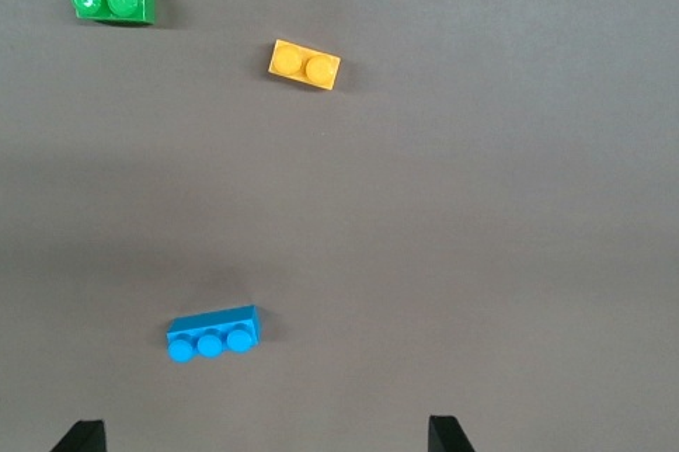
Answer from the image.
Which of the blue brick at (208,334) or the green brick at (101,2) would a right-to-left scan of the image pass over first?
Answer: The blue brick
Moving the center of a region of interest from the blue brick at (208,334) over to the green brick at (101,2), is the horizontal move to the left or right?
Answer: Left
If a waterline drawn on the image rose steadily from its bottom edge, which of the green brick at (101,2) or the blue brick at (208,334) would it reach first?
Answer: The blue brick
